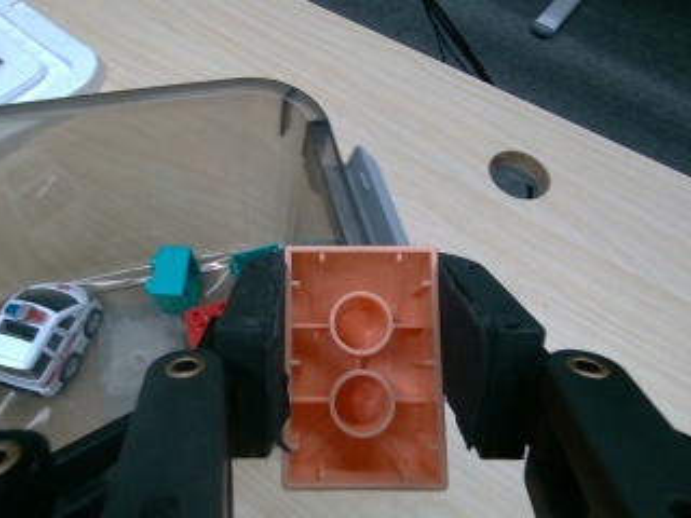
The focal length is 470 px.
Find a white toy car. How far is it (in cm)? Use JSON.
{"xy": [44, 329], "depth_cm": 24.6}
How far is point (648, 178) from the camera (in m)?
0.385
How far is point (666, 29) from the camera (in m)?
1.560
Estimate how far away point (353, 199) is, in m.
0.194
